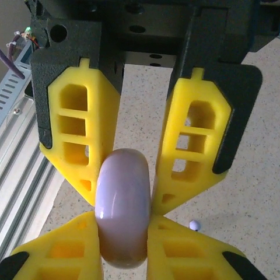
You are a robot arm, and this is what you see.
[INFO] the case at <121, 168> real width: 0.8in.
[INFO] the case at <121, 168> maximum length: 1.7in.
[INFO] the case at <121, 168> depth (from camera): 3.3in.
